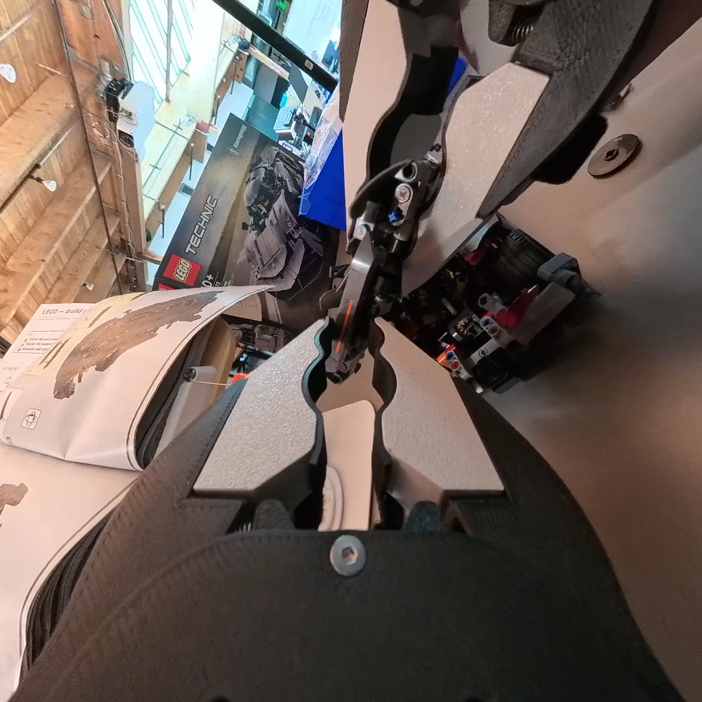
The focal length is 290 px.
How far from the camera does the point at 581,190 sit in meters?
0.188

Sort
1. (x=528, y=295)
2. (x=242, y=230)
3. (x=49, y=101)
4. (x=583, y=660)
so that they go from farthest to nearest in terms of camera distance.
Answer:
(x=49, y=101)
(x=242, y=230)
(x=528, y=295)
(x=583, y=660)

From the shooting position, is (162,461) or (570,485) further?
(570,485)

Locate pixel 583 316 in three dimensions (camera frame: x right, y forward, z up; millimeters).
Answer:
(130, 165, 19)

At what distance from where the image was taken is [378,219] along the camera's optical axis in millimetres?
122

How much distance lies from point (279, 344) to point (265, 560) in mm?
484

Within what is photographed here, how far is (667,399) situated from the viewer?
12.6 centimetres

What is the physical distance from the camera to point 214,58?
4698 millimetres

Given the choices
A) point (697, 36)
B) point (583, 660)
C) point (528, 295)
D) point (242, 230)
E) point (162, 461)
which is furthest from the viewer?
point (242, 230)

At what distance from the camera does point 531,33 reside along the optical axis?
0.261 feet

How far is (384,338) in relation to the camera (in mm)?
115

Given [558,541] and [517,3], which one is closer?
[558,541]

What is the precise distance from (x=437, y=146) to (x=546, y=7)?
1.002 ft

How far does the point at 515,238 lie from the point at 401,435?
0.488 ft

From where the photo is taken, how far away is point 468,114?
0.098 m

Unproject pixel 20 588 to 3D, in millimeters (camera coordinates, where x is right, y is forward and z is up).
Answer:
(-192, 171, -138)

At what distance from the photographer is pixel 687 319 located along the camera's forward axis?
0.422 ft

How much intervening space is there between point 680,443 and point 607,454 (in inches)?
1.00

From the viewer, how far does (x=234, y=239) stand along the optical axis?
0.485 metres

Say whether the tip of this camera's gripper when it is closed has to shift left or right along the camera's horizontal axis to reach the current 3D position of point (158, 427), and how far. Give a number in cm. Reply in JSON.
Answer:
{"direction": "left", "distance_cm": 15.1}

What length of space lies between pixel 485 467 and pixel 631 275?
0.509 ft

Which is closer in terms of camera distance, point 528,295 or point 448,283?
point 528,295

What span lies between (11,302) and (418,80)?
5.216 meters

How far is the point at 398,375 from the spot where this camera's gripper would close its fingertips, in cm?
6.3

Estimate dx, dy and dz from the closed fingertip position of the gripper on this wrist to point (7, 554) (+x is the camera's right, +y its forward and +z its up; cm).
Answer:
(-22.0, 3.7, -14.6)

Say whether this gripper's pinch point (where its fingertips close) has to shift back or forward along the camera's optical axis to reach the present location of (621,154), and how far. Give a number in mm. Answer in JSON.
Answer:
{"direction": "forward", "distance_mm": 19}

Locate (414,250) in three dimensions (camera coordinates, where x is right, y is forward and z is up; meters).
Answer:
(0.029, 0.133, 0.045)
